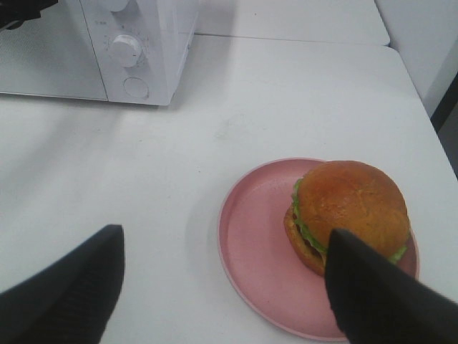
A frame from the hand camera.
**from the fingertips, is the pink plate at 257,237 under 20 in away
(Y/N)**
Y

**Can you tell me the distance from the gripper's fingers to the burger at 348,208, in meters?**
0.206

